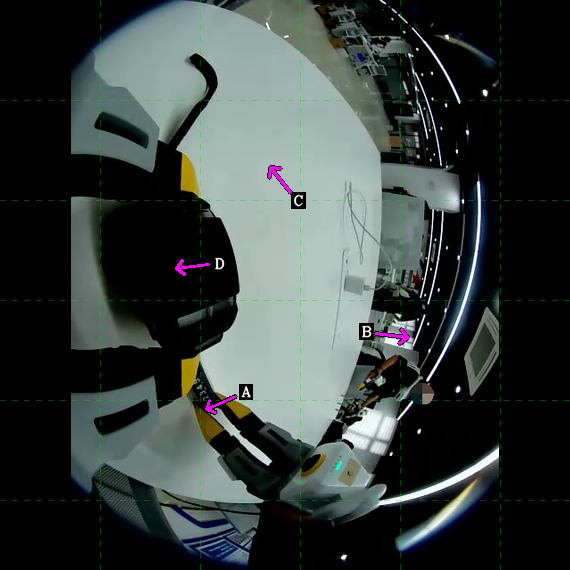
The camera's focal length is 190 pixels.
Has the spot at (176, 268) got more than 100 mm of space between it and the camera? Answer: No
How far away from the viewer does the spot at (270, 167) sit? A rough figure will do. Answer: Approximately 191 mm
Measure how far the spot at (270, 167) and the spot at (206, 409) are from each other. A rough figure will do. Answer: Approximately 285 mm
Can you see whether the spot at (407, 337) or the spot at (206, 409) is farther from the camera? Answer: The spot at (407, 337)
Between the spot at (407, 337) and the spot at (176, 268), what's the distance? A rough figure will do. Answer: Approximately 6663 mm
